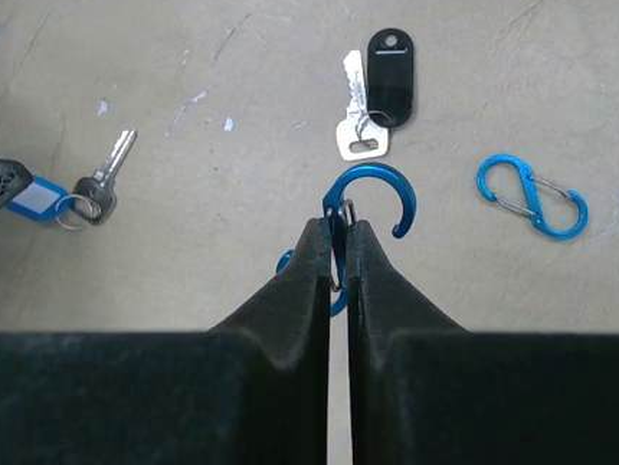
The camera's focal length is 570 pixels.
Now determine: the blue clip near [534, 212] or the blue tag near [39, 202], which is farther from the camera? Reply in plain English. The blue tag.
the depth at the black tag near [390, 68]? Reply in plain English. The depth is 26.9 cm.
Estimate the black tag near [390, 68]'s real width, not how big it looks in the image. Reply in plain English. Best guess: 2.2 cm.
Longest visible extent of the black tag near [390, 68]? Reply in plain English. I make the black tag near [390, 68] about 4.8 cm.
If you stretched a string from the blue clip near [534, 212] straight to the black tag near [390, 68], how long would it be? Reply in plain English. The distance is about 9.3 cm.
